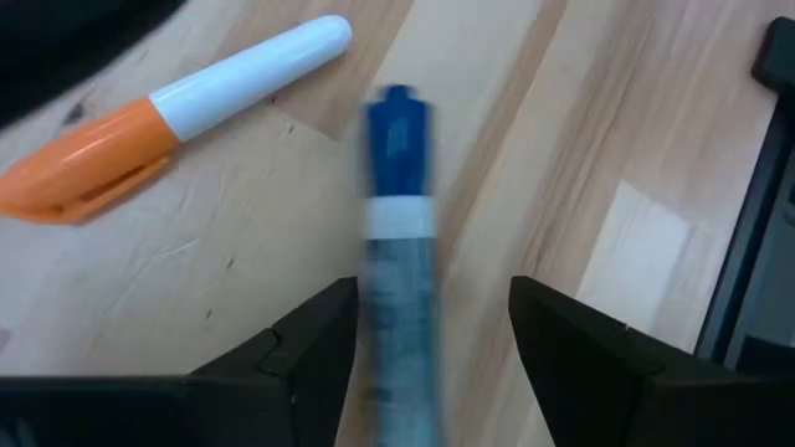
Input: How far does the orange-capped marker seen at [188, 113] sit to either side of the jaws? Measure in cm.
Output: Left by 5.5 cm
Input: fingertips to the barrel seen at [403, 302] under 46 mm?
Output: Yes
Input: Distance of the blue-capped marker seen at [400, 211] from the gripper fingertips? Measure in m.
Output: 0.030 m
